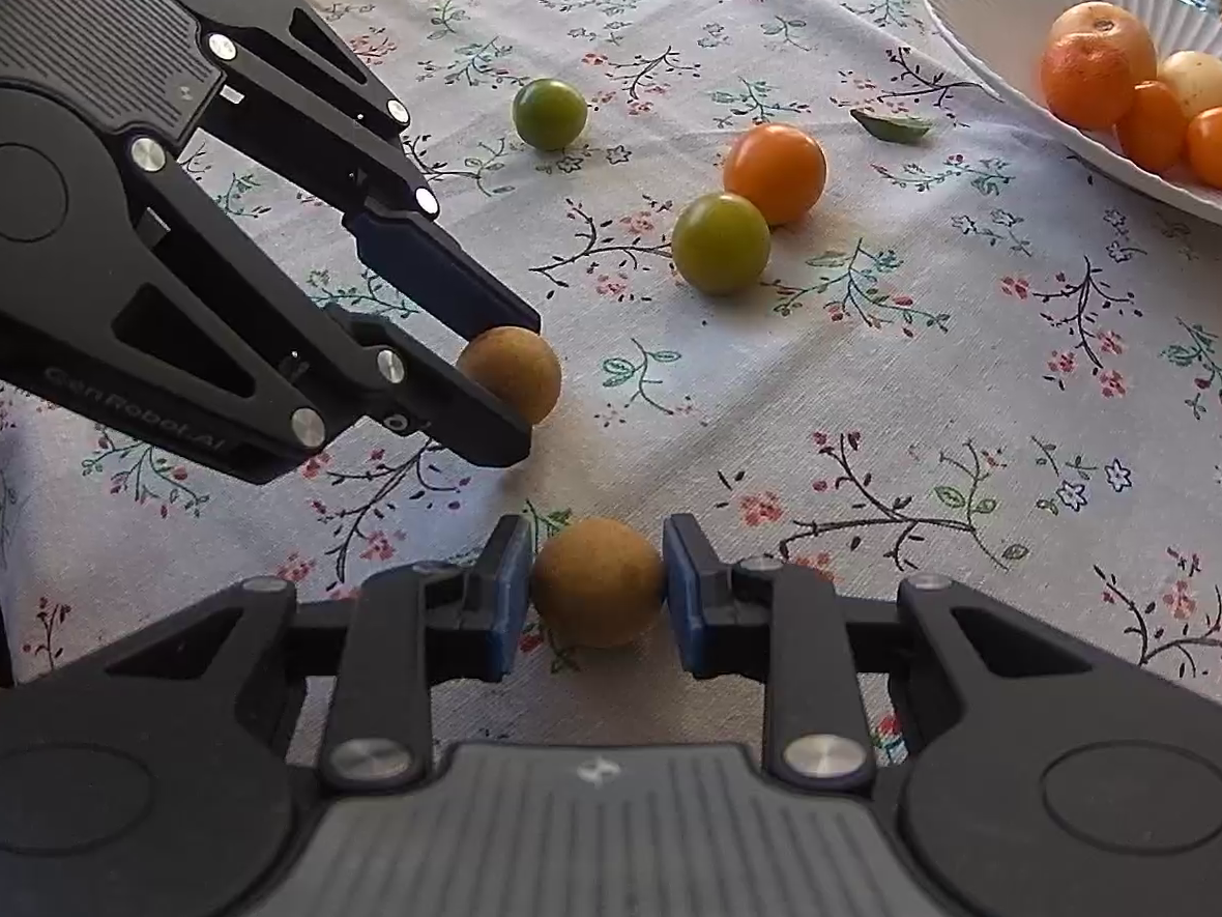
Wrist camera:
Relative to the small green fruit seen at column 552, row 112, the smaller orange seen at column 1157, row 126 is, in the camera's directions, 22.5 cm right, 0.2 cm down and 4.4 cm back.
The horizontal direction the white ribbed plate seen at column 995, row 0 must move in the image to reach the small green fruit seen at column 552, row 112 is left.
